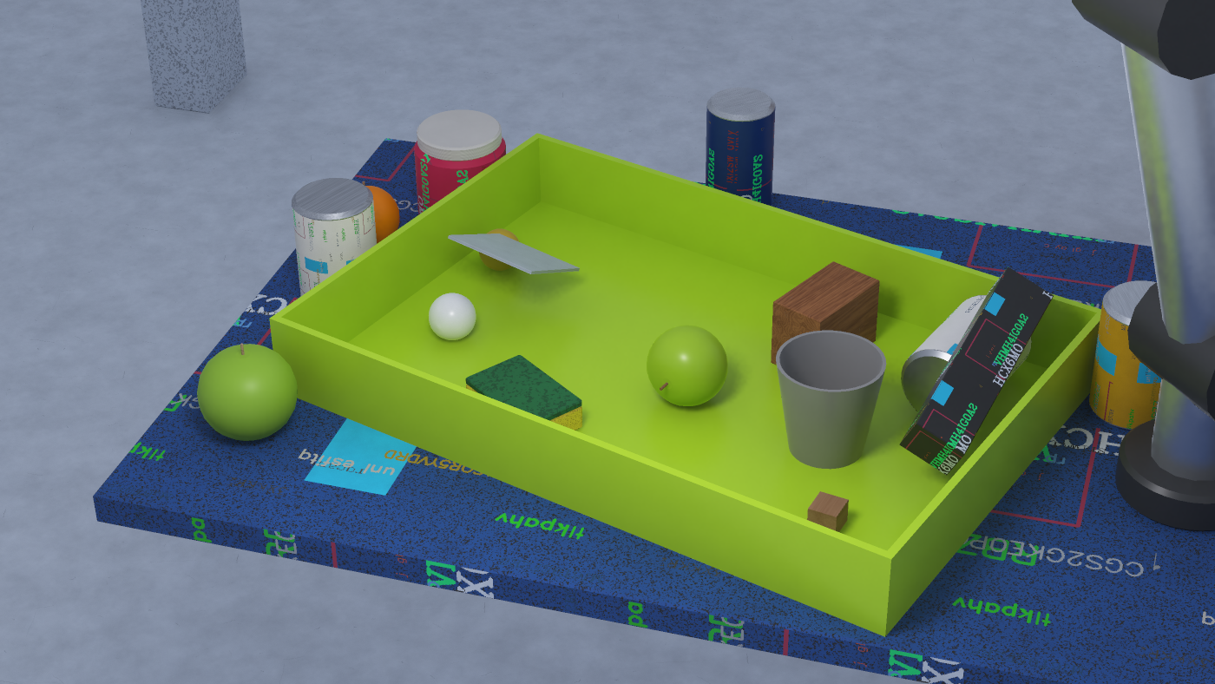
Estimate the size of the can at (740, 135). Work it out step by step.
Real span ≈ 10.4 cm
Opposite edges: (739, 196), (741, 88)
Apparent span = √((741 − 739)² + (196 − 88)²) = 108 px
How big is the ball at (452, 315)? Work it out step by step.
Real span ≈ 4.1 cm
Opposite edges: (452, 293), (452, 339)
Apparent span = 339 − 293 = 46 px
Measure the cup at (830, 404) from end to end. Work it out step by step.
Real span ≈ 11.6 cm
Opposite edges: (830, 331), (830, 468)
Apparent span = 468 − 331 = 137 px
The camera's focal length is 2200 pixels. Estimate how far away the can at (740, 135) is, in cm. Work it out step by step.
Distance = focal length × real span ÷ apparent span = 2200 × 10.4 ÷ 108 = 211.9 cm
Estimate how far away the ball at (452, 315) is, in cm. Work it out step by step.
Distance = focal length × real span ÷ apparent span = 2200 × 4.1 ÷ 46 = 196.1 cm
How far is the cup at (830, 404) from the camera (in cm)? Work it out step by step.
Distance = focal length × real span ÷ apparent span = 2200 × 11.6 ÷ 137 = 186.3 cm
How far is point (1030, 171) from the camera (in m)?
3.999
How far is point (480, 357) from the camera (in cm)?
197.3
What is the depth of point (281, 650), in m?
2.934
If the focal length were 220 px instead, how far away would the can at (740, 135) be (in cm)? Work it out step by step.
Distance = focal length × real span ÷ apparent span = 220 × 10.4 ÷ 108 = 21.2 cm
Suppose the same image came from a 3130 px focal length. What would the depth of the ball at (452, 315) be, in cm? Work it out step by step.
Distance = focal length × real span ÷ apparent span = 3130 × 4.1 ÷ 46 = 279.0 cm
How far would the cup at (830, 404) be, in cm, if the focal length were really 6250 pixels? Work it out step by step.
Distance = focal length × real span ÷ apparent span = 6250 × 11.6 ÷ 137 = 529.2 cm
